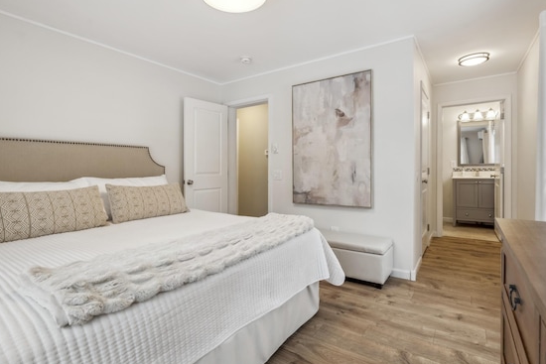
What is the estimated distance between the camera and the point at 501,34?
9.18 ft

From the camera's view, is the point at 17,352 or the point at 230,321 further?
the point at 230,321

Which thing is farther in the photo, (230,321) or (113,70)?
(113,70)

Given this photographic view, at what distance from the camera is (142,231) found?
1.99 m

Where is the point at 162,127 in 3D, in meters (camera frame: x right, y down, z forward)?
(-1.37, -0.67, 3.45)

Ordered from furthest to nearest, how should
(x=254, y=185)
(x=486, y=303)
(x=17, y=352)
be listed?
(x=254, y=185) > (x=486, y=303) > (x=17, y=352)

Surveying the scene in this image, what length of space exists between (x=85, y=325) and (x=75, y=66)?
2748 mm

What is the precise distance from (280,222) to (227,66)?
2.43 metres

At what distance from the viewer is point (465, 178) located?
5.66m

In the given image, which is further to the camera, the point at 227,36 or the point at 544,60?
the point at 227,36

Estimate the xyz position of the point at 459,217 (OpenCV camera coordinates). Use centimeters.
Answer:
(357, 68, 565)

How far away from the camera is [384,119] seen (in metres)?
2.97

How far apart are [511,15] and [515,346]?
2.75 m

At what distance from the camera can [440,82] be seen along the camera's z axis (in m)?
4.41

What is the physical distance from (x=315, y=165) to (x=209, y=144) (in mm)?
1502

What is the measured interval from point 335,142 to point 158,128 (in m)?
2.12

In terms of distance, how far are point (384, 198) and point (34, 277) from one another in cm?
286

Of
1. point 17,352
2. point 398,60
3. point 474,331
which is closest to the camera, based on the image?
point 17,352

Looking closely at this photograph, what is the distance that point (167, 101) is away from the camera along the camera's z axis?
3.50m

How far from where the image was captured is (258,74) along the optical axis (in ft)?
12.8

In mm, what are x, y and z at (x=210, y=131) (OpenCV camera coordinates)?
(-868, -705, 3915)

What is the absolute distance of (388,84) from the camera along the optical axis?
115 inches

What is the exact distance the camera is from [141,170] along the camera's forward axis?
3189 millimetres
